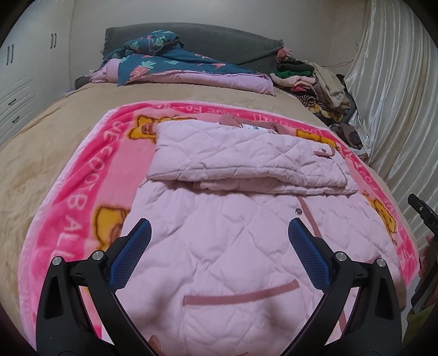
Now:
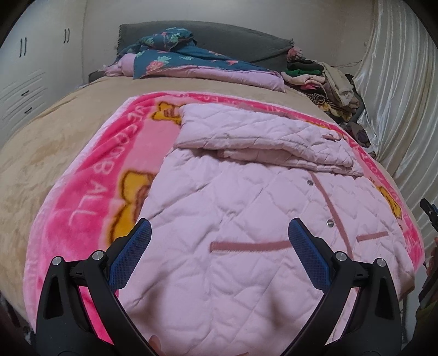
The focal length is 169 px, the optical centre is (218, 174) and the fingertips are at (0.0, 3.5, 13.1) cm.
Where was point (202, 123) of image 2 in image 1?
[177, 147]
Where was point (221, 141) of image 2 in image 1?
[197, 173]
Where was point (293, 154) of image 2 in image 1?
[279, 180]
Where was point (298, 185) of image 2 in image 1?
[285, 218]
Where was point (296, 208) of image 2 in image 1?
[281, 249]
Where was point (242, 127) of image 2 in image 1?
[222, 152]
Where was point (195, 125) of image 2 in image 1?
[168, 152]
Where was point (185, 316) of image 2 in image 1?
out of view
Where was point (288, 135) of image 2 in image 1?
[275, 159]
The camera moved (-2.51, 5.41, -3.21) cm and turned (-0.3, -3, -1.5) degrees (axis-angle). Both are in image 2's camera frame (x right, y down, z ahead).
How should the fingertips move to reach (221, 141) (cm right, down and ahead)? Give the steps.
In image 1: (197, 173)
Lens distortion: small
Corrected for the turn = (197, 173) rotated by (0.3, 3, 1.5) degrees = (206, 172)
Disparity in y = 172 - 141 = 31 px
Pixels from centre = 172 - 174 = -2 px
Depth = (focal length * move down - pixels from centre * move ahead) / disparity = (169 * 5.41 - (-2) * (-3.21)) / 31 = (914.29 - 6.42) / 31 = 907.87 / 31 = 29.3 cm
Right of the camera = (x - centre x) * depth / focal length = (221 - 218) * 29.3 / 169 = 0.5 cm
Down from the camera = (y - centre y) * depth / focal length = (141 - 174) * 29.3 / 169 = -5.7 cm
From the fingertips = (right, down, depth) - fingertips = (0.5, -5.7, 29.3) - (0.0, 3.5, 13.1) = (0.5, -9.2, 16.2) cm
If I closed now, would that point be between the fingertips? no
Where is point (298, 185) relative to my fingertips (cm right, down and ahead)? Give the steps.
In image 1: (285, 218)
Lens distortion: too large to triangulate
Depth: about 28.6 cm
Right of the camera: about 14.8 cm
Down from the camera: about 2.1 cm
From the fingertips = (right, down, depth) - fingertips = (14.8, 2.1, 28.6) - (0.0, 3.5, 13.1) = (14.8, -1.4, 15.5) cm
If I closed now, would that point be between the fingertips? no
